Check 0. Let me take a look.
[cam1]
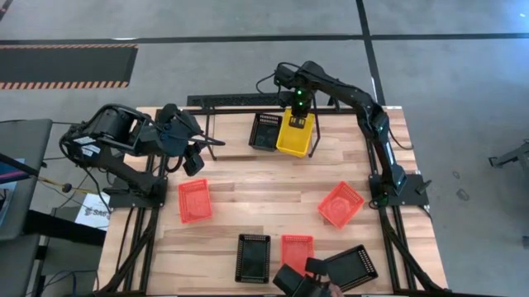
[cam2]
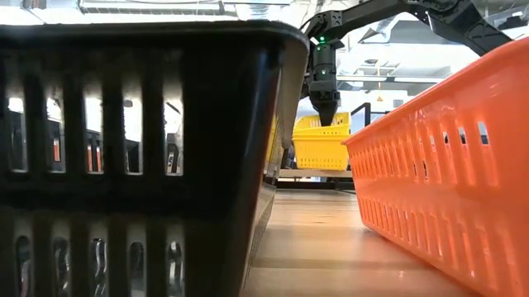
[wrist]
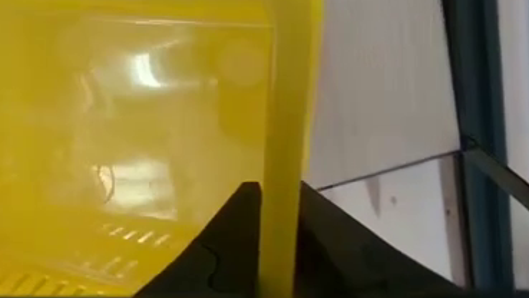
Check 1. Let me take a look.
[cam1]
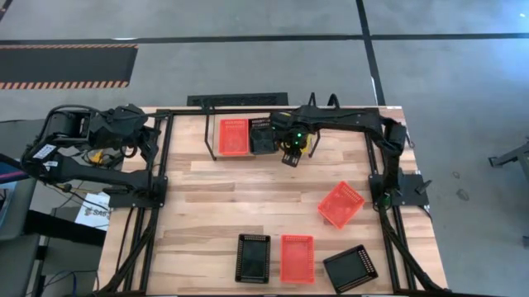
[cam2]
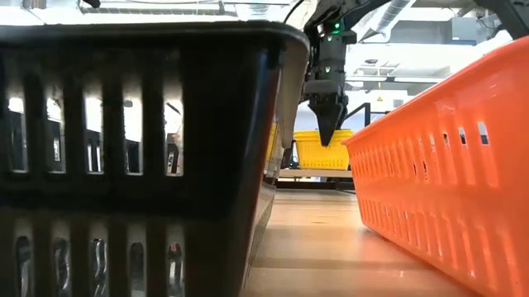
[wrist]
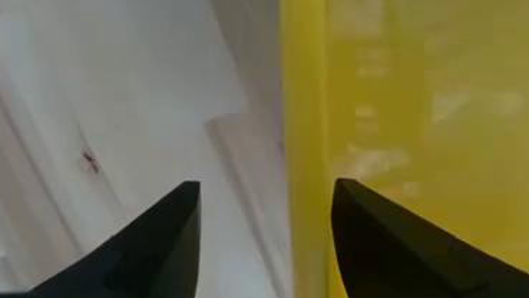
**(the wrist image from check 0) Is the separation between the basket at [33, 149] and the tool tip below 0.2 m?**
Yes.

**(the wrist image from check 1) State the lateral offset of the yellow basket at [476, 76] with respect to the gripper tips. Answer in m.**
0.072 m to the right.

